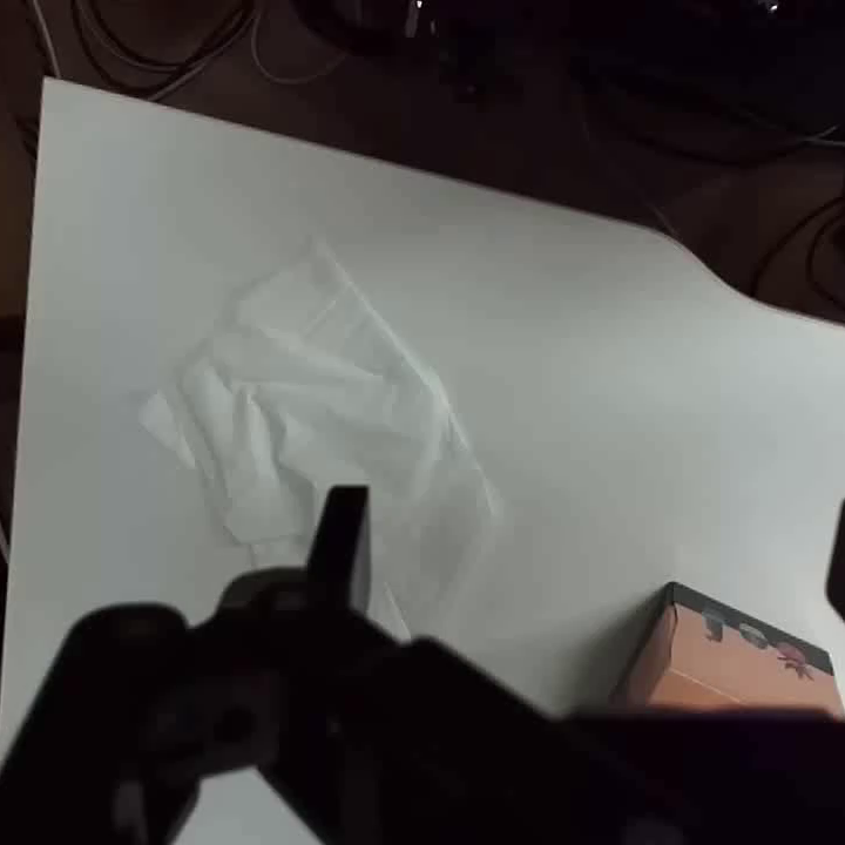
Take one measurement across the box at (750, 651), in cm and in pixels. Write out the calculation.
Physical size ≈ 12.7 cm
Edges: (644, 643), (829, 657)
Apparent size = √((829 − 644)² + (657 − 643)²) = 186 px
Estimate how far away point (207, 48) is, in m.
1.494
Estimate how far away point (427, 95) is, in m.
1.413
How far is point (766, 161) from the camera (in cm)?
126.5
